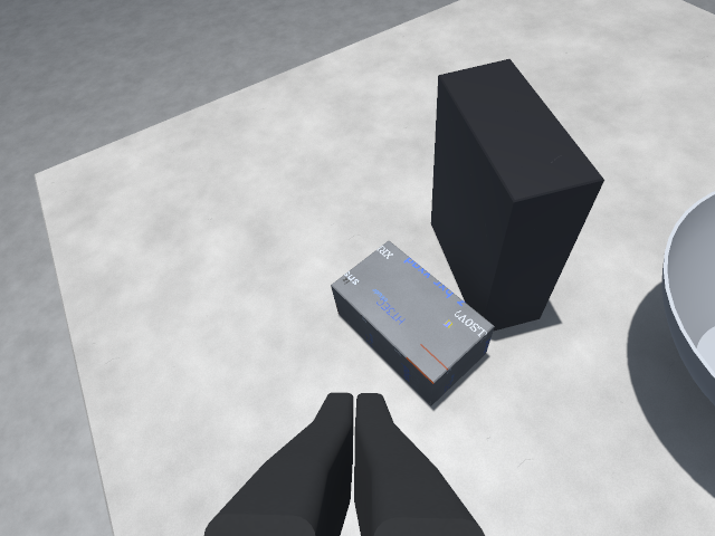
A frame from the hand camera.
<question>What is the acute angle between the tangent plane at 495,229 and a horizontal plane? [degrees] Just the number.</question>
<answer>90</answer>
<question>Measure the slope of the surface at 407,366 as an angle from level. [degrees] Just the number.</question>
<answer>89</answer>
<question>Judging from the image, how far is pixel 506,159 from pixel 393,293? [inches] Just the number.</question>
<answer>4.6</answer>
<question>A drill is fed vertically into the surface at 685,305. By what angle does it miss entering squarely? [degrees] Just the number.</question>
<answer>55</answer>
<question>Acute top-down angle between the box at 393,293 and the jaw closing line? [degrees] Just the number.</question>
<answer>48</answer>
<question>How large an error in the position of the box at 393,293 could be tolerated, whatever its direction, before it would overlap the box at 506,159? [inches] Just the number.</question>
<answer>0.3</answer>
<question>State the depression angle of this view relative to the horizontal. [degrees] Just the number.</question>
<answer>55</answer>
